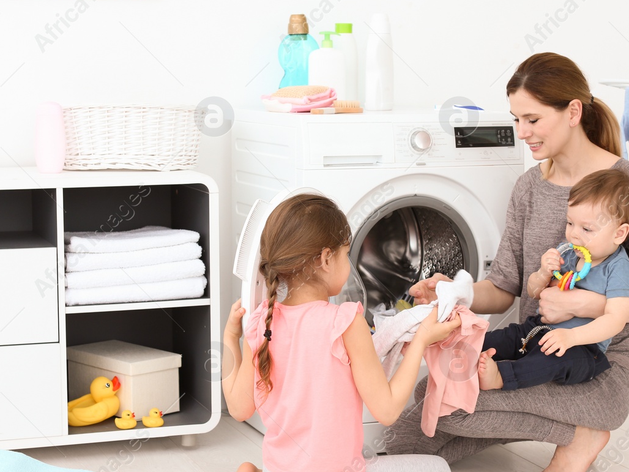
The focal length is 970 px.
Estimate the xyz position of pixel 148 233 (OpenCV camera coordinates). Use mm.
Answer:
(-429, -6, 2513)

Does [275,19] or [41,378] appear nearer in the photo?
[41,378]

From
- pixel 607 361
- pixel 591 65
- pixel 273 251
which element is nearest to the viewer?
pixel 273 251

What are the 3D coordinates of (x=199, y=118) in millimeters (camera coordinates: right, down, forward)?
(-333, -341, 2819)

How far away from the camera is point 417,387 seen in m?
2.37

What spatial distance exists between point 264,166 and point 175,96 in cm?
40

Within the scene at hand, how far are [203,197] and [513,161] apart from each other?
0.82m

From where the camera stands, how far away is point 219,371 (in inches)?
97.6

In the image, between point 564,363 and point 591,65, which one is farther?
point 591,65

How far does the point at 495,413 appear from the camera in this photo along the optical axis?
2191 millimetres

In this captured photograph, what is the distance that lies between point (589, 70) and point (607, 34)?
5.4 inches

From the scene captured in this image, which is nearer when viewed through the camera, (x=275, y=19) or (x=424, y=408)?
(x=424, y=408)

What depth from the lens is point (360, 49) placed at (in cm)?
297

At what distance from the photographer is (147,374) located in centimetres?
251

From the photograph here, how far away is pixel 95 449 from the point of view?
2.53 m

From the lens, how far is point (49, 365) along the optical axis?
236 centimetres

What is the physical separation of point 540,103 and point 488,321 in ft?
1.87

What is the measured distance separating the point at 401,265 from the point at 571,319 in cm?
61

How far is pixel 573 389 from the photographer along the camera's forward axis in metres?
2.23

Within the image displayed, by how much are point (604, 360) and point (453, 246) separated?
541 mm

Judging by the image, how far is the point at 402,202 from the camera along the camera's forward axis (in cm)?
242

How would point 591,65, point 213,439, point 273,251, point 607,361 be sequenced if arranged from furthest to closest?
point 591,65 → point 213,439 → point 607,361 → point 273,251

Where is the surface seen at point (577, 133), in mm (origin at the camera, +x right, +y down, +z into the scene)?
(625, -244, 2282)
